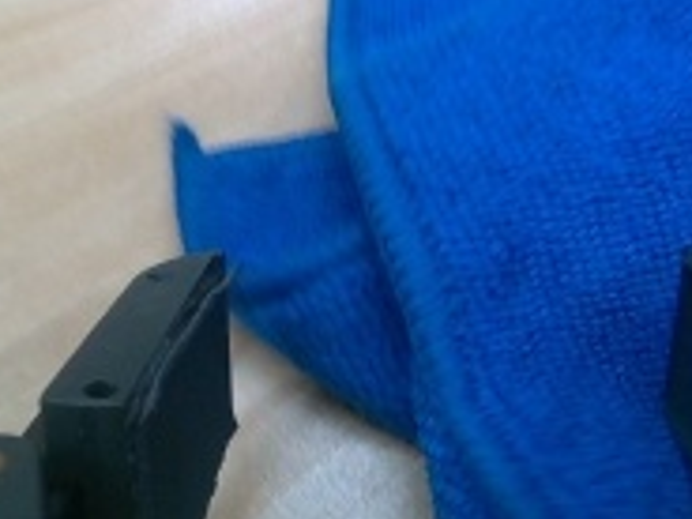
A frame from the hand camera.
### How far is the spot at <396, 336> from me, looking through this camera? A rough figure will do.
It's about 10 cm away.

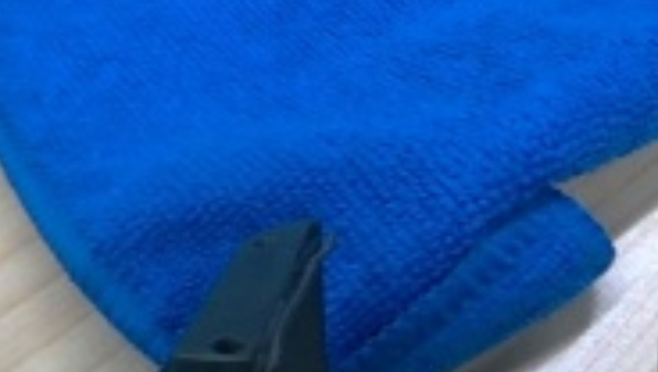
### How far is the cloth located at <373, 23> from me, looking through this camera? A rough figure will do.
It's about 17 cm away.

